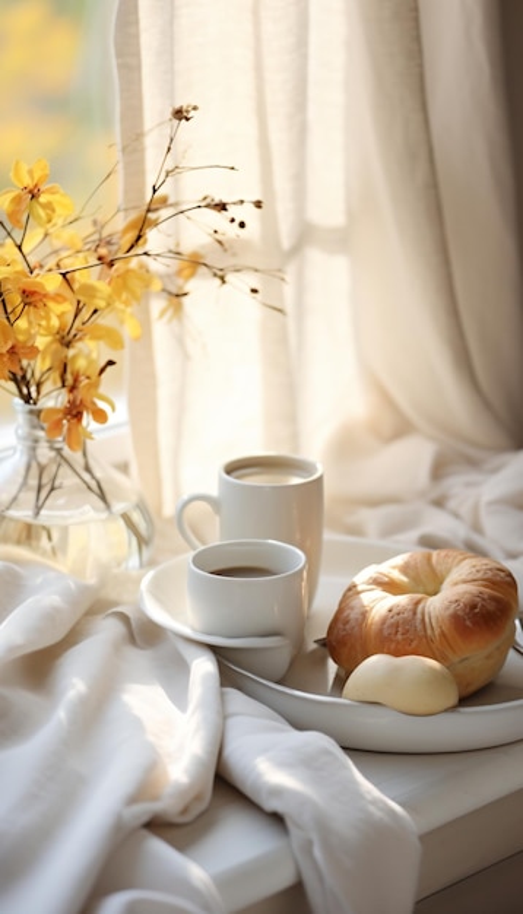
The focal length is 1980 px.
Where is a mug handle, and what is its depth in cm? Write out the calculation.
Location: (181, 514)
Opposite edges: (184, 539), (202, 492)
Span in pixels = sqrt((202 - 184)^2 + (539 - 492)^2) = 50 px
Real span ≈ 3.9 cm
Depth = focal length * real span / span in pixels = 1980 * 3.9 / 50 = 154.4 cm
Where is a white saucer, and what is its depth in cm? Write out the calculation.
Location: (176, 608)
Opposite edges: (142, 581), (282, 647)
Span in pixels = sqrt((282 - 142)^2 + (647 - 581)^2) = 155 px
Real span ≈ 11.8 cm
Depth = focal length * real span / span in pixels = 1980 * 11.8 / 155 = 150.7 cm
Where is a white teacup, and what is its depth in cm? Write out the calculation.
Location: (266, 504)
Opposite edges: (180, 498), (322, 513)
Span in pixels = sqrt((322 - 180)^2 + (513 - 498)^2) = 143 px
Real span ≈ 10.9 cm
Depth = focal length * real span / span in pixels = 1980 * 10.9 / 143 = 150.9 cm
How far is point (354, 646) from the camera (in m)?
1.40
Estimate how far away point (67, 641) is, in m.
1.46
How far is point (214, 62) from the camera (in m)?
1.70
